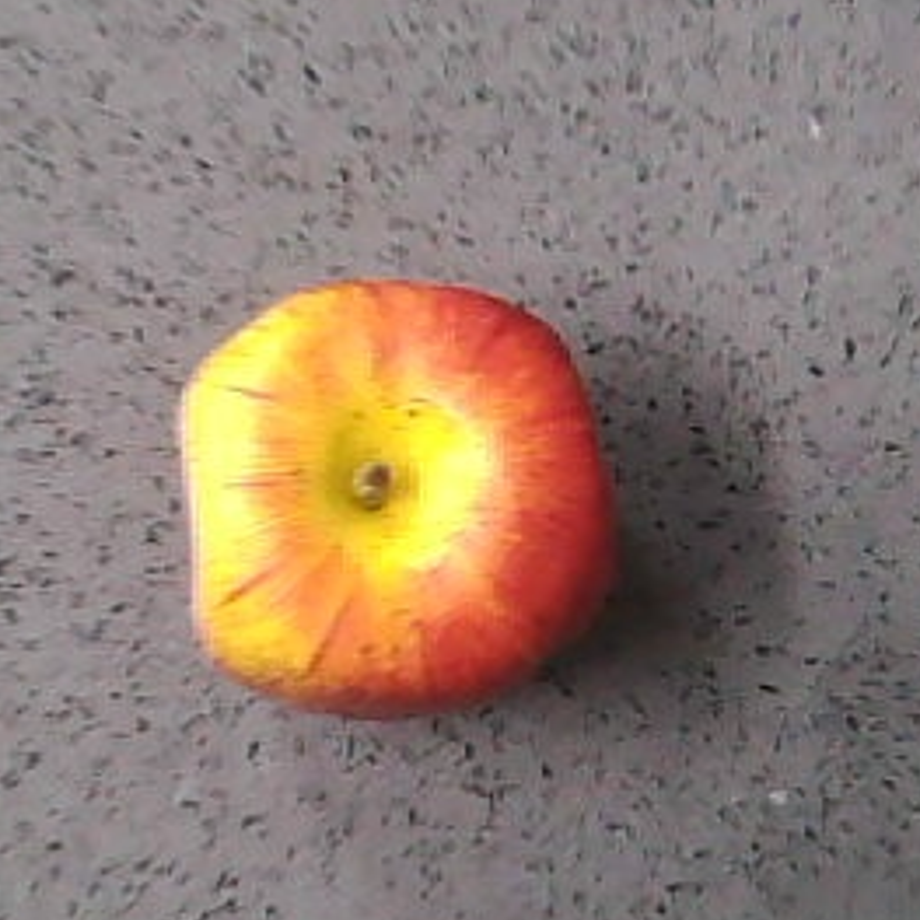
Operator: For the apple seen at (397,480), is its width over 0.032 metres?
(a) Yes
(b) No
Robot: a
